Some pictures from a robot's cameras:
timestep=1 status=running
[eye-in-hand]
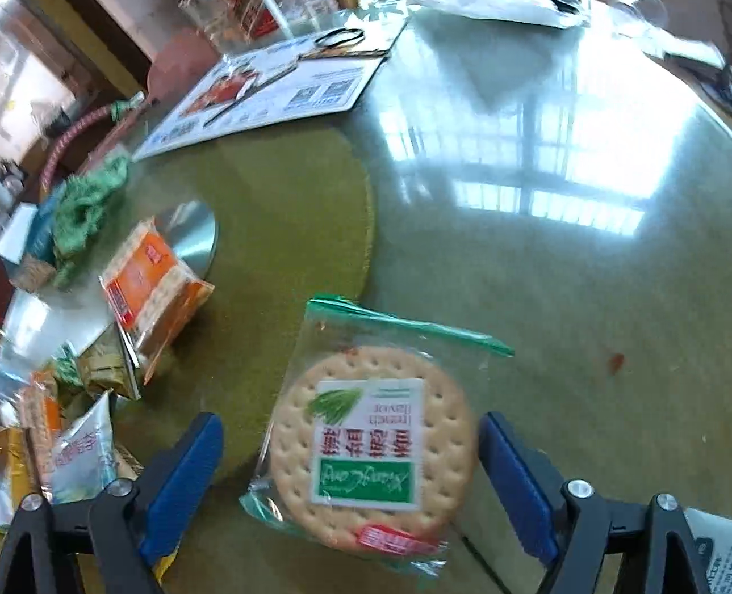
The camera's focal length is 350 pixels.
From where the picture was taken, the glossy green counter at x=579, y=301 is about 0.144 meters away.
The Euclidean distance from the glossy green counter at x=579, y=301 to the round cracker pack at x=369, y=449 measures 0.118 meters.
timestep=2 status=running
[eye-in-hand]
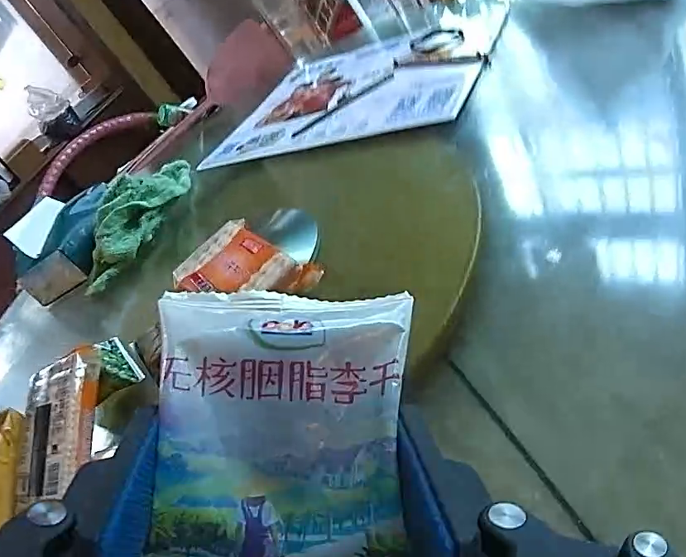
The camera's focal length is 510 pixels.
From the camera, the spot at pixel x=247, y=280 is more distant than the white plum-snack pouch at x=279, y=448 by 0.191 meters.
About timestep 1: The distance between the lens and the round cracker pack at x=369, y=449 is 0.107 meters.
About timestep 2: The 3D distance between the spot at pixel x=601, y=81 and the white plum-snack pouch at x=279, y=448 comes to 0.331 meters.
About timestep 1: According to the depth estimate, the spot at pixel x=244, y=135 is 0.278 meters from the camera.
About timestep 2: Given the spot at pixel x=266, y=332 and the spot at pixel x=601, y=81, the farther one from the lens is the spot at pixel x=601, y=81.
